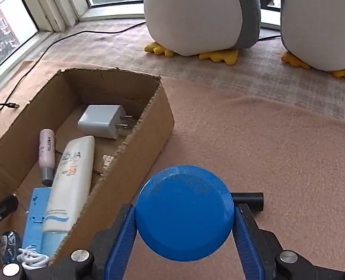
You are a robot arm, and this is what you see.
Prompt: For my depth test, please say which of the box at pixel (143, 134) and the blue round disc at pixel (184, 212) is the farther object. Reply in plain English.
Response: the box

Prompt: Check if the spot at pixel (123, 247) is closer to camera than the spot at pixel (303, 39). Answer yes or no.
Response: Yes

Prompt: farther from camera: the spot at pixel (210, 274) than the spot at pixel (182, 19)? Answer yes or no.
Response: No

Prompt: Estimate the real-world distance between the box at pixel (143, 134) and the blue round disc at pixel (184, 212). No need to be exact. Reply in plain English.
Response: It comes to 11cm.

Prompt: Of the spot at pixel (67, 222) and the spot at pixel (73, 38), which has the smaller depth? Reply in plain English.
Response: Going with the spot at pixel (67, 222).

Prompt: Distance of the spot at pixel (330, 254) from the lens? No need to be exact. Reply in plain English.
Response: It's roughly 15cm from the lens.

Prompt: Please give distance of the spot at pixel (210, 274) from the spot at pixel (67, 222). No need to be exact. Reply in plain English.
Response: Roughly 13cm.

